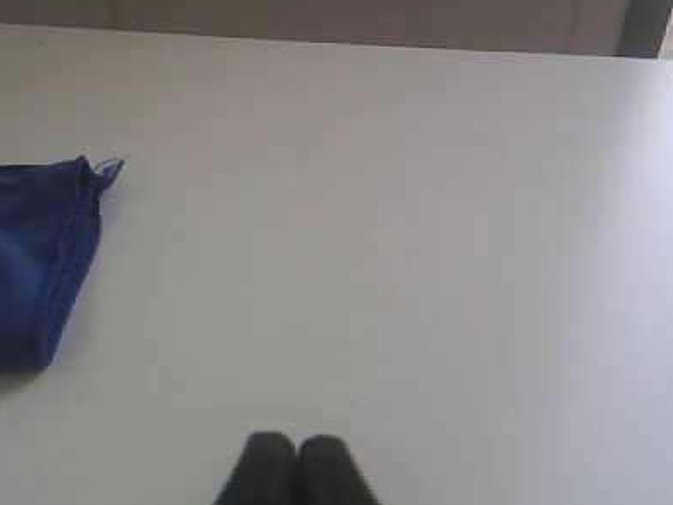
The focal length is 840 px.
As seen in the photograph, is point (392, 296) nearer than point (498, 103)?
Yes

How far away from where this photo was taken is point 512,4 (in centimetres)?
83.7

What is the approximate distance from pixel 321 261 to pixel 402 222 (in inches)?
2.43

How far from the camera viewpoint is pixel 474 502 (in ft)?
1.029

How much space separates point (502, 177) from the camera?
52.8 cm

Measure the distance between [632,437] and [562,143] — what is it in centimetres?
26.9

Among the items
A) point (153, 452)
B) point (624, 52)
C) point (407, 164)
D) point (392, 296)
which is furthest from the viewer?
point (624, 52)

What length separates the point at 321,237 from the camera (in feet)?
1.512

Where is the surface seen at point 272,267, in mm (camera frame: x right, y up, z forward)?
(-33, -8, 435)

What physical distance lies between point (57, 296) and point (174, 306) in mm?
54

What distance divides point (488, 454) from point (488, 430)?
0.52 inches

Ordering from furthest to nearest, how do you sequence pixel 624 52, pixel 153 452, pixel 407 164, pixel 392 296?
pixel 624 52 → pixel 407 164 → pixel 392 296 → pixel 153 452

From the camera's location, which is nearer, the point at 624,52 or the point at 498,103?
the point at 498,103

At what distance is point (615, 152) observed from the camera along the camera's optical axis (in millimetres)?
564

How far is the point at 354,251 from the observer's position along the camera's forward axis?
451mm

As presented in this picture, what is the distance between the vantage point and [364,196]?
0.500 metres

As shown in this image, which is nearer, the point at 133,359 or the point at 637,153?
the point at 133,359

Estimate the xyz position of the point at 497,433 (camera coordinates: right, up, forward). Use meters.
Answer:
(0.065, -0.073, 0.344)

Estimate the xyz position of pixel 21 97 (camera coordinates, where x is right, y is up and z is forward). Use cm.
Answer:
(-22.3, 11.0, 59.3)

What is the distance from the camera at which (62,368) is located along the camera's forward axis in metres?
0.362

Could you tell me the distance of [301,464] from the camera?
4.11 inches

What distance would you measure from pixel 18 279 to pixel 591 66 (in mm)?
487

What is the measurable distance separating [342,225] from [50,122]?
0.226 meters
